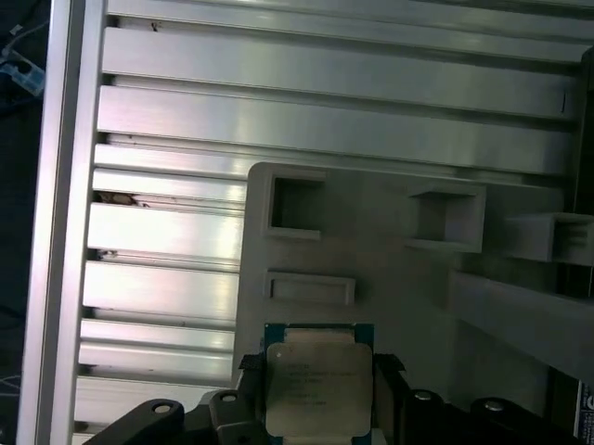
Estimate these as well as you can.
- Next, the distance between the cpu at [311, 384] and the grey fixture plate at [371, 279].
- about 11.6 cm
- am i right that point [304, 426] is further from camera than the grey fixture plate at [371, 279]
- nope
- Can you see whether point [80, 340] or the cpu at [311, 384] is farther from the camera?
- point [80, 340]
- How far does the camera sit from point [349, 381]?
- about 14.2 cm
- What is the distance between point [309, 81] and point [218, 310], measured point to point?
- about 16.8 cm
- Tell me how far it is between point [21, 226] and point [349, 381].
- about 120.8 cm
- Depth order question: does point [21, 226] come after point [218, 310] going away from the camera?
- yep
